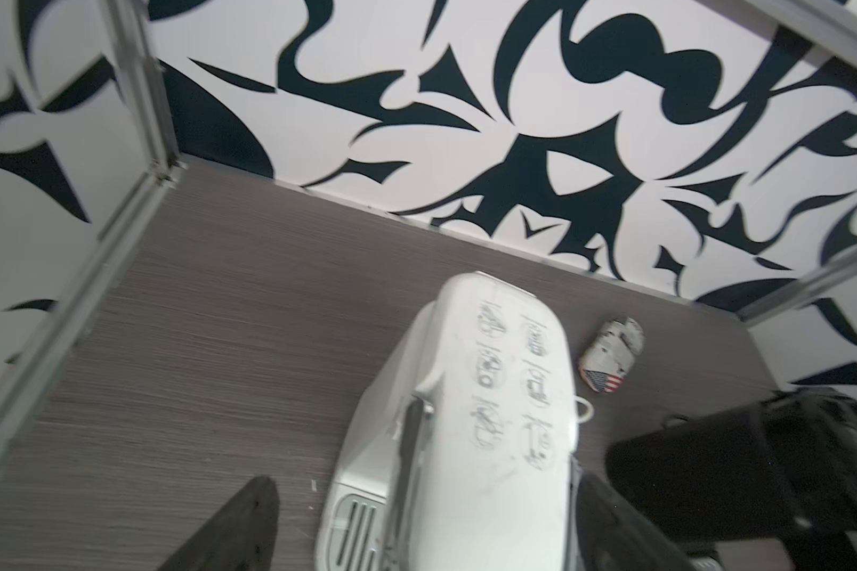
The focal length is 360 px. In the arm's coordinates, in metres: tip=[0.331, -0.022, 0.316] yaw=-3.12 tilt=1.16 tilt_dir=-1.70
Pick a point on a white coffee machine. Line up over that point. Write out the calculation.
White coffee machine: pixel (484, 458)
Where the gripper would land: (311, 567)
Error right in the picture: about 0.055 m
Error up in the picture: about 0.030 m
Picture right, in the arm's axes = (cos(yaw), sin(yaw)) = (cos(-3.12), sin(-3.12)) = (-1.000, -0.022)
Picture up, in the arm's axes = (-sin(yaw), cos(yaw)) = (0.022, -1.000)
Move = error right * picture right + error up * picture up = 0.055 * (-1.000, -0.022) + 0.030 * (0.022, -1.000) = (-0.054, -0.031) m
Goal = tip + move = (0.331, -0.022) + (-0.054, -0.031) = (0.277, -0.053) m
Distance to move = sqrt((-0.054)^2 + (-0.031)^2) = 0.062 m
Lined up before the move (within 0.02 m)? 0.062 >= 0.02, so no
